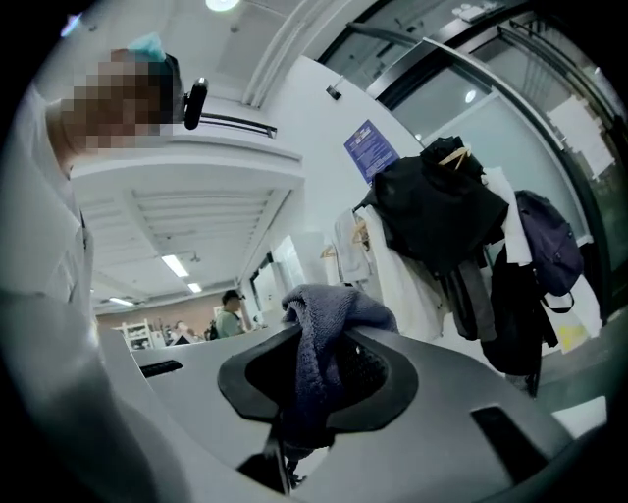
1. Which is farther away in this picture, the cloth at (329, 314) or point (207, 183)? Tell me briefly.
Of the cloth at (329, 314) and point (207, 183), the camera is farther from point (207, 183).
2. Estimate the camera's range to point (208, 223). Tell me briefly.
The estimated depth of point (208, 223) from the camera is 203.6 cm.
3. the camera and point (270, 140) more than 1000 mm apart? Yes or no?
Yes
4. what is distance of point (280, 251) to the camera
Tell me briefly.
The camera sees point (280, 251) at a depth of 143.9 cm.
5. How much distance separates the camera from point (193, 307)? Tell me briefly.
The estimated depth of point (193, 307) from the camera is 400.0 cm.
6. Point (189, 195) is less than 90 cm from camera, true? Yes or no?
No
